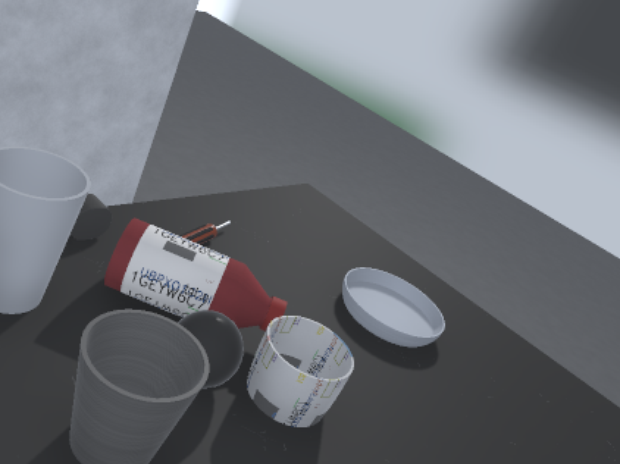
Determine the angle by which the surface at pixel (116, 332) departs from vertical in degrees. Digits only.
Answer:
9
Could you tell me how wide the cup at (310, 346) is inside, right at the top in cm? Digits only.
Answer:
6.8
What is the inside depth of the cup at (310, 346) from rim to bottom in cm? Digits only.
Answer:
4.8
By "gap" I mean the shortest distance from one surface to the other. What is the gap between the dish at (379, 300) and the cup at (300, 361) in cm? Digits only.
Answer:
11.7
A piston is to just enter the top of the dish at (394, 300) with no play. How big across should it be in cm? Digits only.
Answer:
11.1
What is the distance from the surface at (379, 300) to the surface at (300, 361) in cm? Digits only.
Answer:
18.8
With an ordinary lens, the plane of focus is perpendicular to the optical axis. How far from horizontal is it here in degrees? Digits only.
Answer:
66
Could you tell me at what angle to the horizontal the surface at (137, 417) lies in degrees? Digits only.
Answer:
81
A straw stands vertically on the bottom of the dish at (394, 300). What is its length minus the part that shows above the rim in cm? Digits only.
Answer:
1.5
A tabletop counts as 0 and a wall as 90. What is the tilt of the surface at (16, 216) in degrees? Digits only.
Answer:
84
